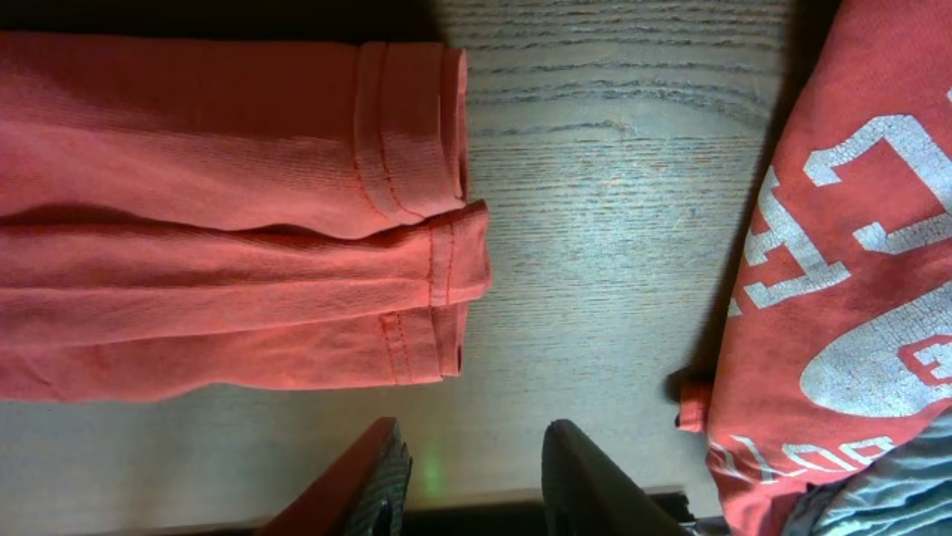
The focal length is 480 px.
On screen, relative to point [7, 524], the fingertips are higher.
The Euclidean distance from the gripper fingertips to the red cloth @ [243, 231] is 3.4 inches.
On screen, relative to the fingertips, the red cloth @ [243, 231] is higher.
